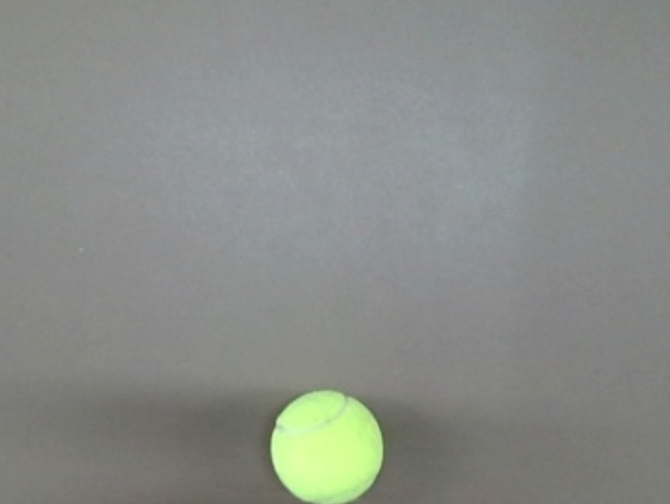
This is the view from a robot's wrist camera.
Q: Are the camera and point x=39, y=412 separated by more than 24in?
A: No.
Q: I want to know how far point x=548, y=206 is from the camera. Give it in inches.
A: 17.5in.
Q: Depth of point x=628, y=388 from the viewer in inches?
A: 17.6in.
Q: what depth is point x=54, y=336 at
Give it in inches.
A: 16.8in.
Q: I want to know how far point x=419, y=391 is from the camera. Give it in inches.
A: 17.3in.
